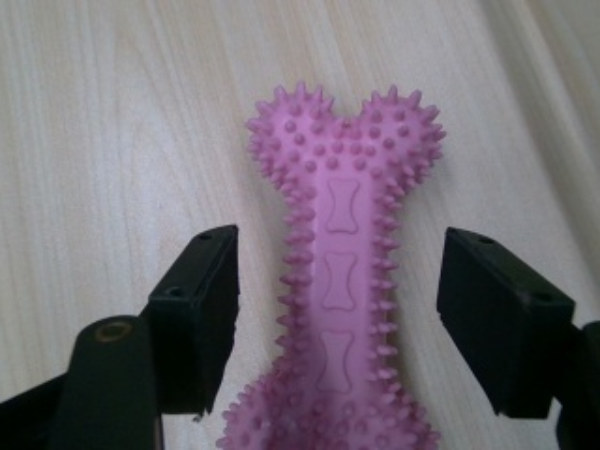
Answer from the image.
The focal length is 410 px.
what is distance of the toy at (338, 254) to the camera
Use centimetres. It's 11.0 centimetres away.
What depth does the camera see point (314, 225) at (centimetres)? Approximately 11.3 centimetres.
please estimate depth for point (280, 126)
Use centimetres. Approximately 11.8 centimetres.
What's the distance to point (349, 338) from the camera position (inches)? Estimated at 4.2 inches.
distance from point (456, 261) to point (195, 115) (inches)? I'd say 4.1 inches.
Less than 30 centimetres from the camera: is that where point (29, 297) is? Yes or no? Yes.
